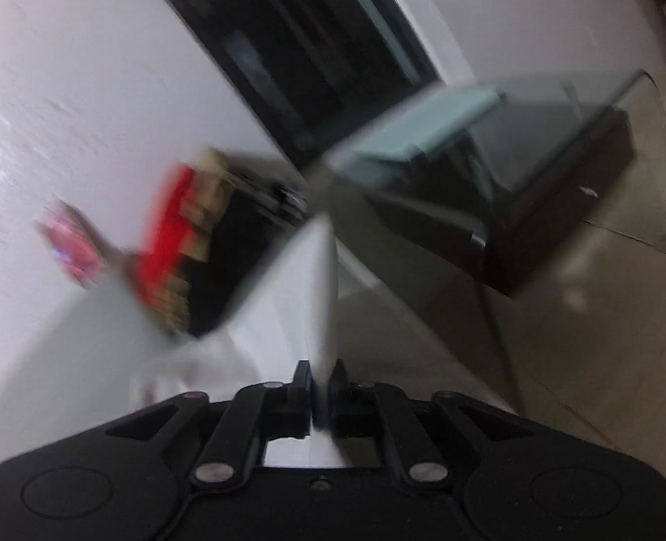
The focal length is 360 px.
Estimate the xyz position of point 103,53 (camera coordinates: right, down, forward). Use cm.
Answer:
(-42.6, -41.5, 48.9)

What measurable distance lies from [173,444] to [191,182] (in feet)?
1.428

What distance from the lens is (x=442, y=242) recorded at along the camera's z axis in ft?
1.444

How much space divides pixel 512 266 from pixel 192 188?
16.06 inches

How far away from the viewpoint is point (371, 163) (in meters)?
0.669

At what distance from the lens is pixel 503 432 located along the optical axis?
2.80 inches

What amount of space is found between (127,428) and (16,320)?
31.63 inches

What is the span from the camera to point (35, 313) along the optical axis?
56.9cm

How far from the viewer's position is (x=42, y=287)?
0.565 m

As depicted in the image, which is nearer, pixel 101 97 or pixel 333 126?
pixel 101 97

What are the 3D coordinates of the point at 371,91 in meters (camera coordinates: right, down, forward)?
(0.099, -0.447, 0.823)

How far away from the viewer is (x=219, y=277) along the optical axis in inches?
16.16

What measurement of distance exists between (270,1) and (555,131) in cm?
66.2

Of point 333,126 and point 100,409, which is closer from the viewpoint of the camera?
point 100,409

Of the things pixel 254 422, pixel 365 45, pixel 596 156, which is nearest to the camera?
pixel 254 422

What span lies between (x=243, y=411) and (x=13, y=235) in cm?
76.3

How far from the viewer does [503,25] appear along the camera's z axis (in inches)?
30.88

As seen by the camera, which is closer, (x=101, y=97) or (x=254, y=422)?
(x=254, y=422)

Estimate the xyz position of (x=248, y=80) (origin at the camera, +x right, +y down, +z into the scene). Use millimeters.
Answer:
(-172, -396, 663)

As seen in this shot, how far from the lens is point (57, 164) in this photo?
51.9 centimetres

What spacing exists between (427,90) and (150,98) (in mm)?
678

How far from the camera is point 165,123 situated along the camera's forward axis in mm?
580

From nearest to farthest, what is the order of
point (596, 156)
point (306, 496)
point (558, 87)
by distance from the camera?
point (306, 496) < point (596, 156) < point (558, 87)
